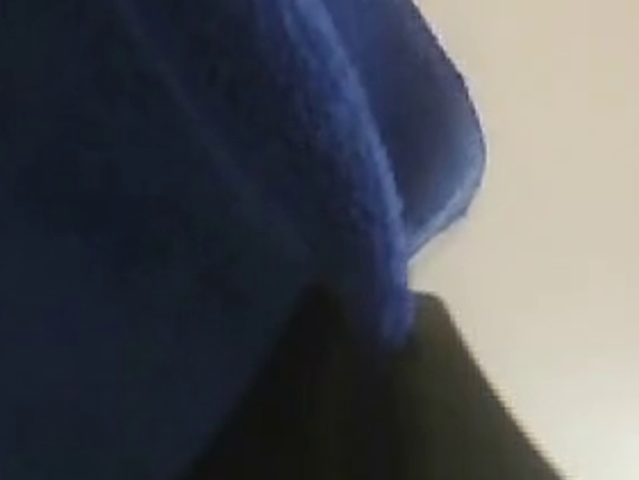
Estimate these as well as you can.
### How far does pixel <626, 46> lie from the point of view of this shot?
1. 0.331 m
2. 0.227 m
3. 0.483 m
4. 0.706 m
1

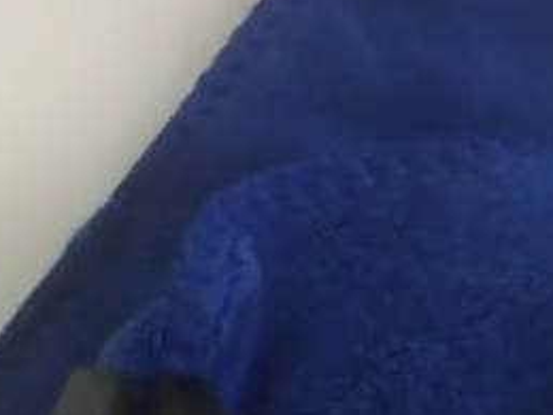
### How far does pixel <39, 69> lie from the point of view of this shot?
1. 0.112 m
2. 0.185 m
2

